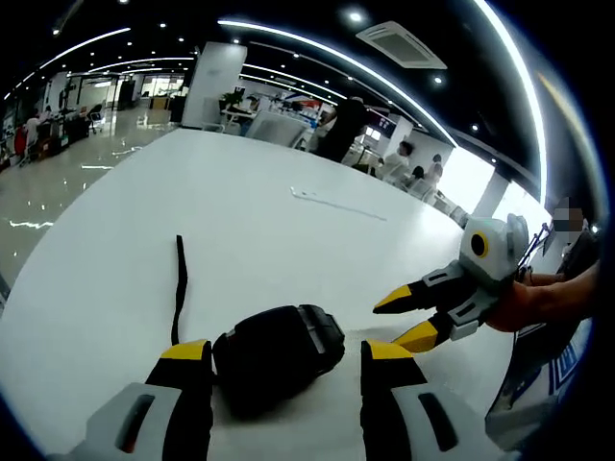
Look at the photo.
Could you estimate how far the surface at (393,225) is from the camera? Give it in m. Estimated at 0.505 meters.
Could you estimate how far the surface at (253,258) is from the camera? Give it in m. Estimated at 0.256 meters.
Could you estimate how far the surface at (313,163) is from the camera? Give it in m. Estimated at 0.728 meters.
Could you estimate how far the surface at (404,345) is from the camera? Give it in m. Estimated at 0.157 meters.
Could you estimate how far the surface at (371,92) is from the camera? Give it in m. Estimated at 4.295 meters.
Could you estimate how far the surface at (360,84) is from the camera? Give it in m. Estimated at 4.109 meters.
